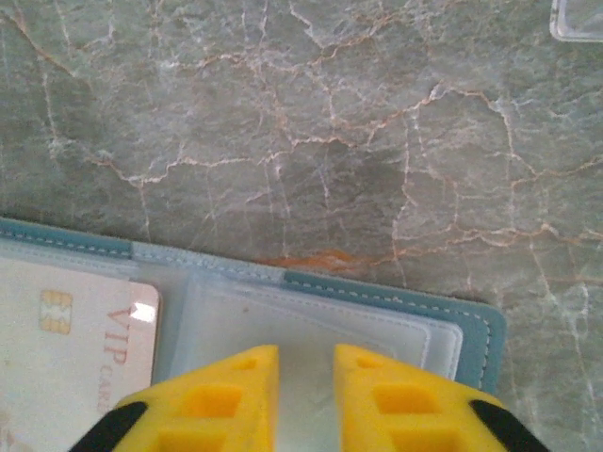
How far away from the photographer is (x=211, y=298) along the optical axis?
10.2 cm

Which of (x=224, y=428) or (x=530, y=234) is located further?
(x=530, y=234)

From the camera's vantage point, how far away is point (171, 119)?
0.325ft

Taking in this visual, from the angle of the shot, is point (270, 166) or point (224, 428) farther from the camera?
point (270, 166)

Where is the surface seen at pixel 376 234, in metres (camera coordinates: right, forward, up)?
(0.019, 0.097, -0.003)

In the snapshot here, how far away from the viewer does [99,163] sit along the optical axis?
0.335 ft

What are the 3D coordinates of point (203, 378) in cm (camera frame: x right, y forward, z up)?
(-2.0, 7.3, -3.1)

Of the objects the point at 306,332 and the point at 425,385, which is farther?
the point at 306,332

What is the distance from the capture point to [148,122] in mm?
100

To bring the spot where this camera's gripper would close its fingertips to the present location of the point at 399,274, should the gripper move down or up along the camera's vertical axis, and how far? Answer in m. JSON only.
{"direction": "up", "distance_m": 0.022}

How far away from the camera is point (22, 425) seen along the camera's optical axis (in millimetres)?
100

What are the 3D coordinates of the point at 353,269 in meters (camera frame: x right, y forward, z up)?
(0.013, 0.099, -0.013)

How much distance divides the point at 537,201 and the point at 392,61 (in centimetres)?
5.1

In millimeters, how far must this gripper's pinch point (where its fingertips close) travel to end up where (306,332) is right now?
9

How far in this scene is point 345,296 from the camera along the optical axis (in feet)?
0.325

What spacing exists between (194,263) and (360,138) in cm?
5.6

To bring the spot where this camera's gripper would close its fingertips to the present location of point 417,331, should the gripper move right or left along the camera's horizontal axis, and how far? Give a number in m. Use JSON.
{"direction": "right", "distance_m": 0.030}

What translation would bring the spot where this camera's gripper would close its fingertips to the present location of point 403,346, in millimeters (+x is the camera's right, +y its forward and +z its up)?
(26, 5, 2)

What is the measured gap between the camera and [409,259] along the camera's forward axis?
9.7 cm

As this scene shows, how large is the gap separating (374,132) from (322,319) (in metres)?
0.052

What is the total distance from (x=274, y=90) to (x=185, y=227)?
0.044m

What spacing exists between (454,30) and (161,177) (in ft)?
0.277

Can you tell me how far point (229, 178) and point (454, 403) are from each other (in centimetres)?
7.3

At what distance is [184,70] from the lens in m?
0.097

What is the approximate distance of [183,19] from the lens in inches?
3.77
